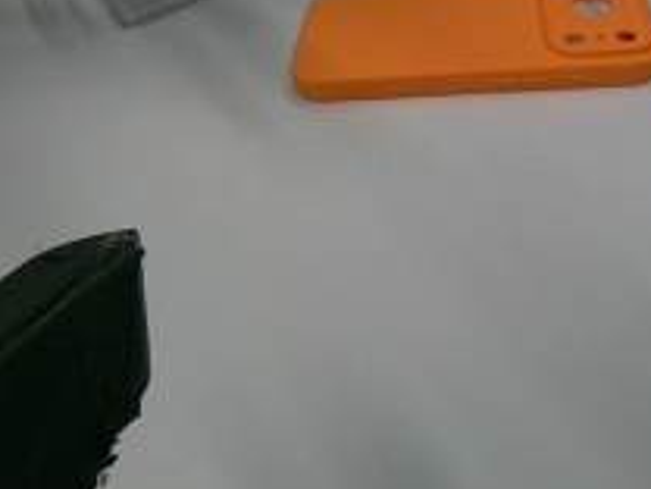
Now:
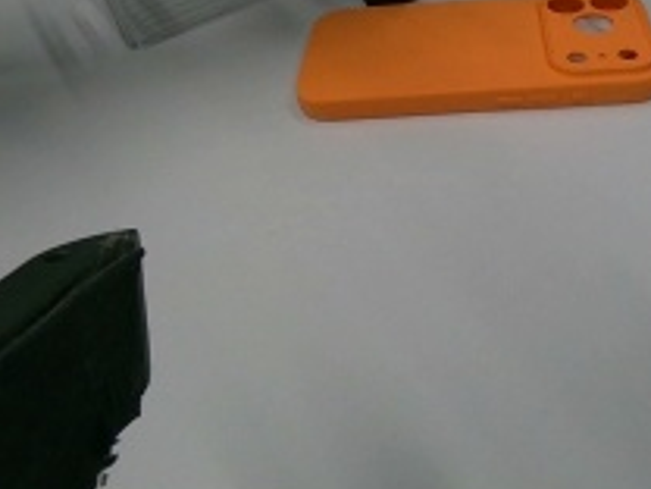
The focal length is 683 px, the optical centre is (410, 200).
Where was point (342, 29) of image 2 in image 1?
[338, 9]
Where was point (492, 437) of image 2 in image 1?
[489, 419]
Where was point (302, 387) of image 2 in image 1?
[297, 369]
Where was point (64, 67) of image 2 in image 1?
[54, 46]
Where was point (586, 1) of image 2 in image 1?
out of view
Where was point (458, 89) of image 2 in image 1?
[455, 70]
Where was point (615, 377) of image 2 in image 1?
[612, 360]
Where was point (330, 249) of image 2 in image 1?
[325, 231]
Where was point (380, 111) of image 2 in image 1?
[376, 92]
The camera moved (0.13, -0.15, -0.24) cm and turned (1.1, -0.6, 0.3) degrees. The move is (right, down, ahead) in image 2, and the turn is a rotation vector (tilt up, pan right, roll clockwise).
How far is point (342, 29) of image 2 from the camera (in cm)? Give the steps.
Match in image 1: (338, 9)
Lens distortion: small
Without the rotation = (338, 9) rotated by (-1.1, 0.6, -0.3) degrees = (345, 24)
Disparity in y = 24 - 29 = -5 px, too small to triangulate
Estimated depth ≈ 31.8 cm
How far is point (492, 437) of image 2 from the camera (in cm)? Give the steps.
Match in image 1: (489, 419)
Lens distortion: small
Without the rotation = (489, 419) rotated by (-1.1, 0.6, -0.3) degrees = (498, 433)
Disparity in x = 498 - 492 = 6 px, too small to triangulate
Estimated depth ≈ 18.0 cm
